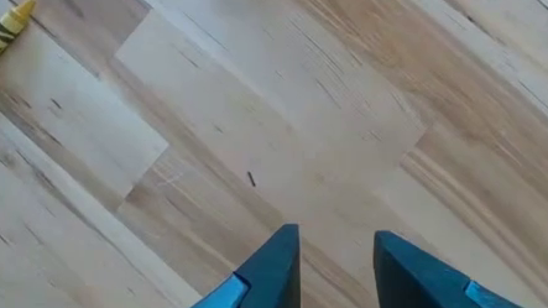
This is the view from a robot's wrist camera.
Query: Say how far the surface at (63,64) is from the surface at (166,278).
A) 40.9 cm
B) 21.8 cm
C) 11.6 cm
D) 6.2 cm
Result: C) 11.6 cm
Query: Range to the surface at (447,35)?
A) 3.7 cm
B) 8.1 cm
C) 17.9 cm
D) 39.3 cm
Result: C) 17.9 cm
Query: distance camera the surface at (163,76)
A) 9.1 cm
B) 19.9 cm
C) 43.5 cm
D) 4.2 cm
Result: B) 19.9 cm
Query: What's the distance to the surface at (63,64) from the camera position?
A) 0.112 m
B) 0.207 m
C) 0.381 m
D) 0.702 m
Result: B) 0.207 m
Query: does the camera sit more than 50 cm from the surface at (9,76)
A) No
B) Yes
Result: A) No
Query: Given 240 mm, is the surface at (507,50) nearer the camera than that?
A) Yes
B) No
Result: A) Yes
